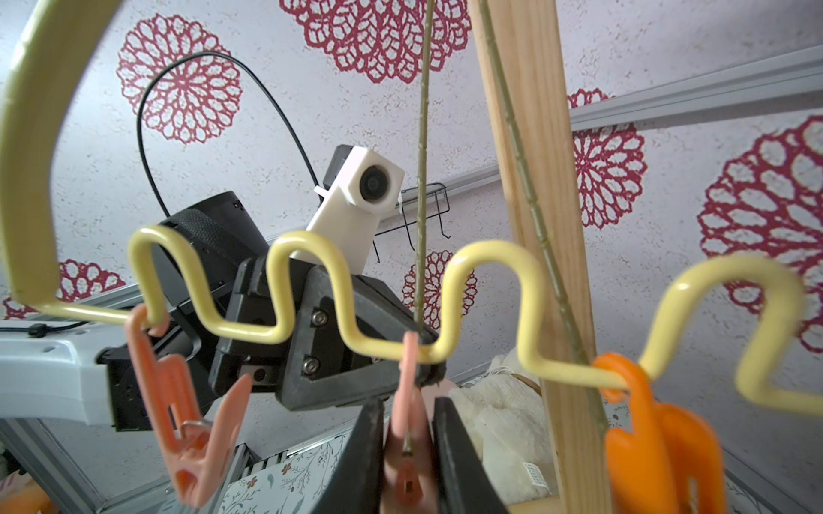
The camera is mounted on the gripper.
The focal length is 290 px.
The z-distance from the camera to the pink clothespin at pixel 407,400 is 8.1 cm.
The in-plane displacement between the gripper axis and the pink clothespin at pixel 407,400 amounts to 0.1 cm to the left and 1.6 cm up.
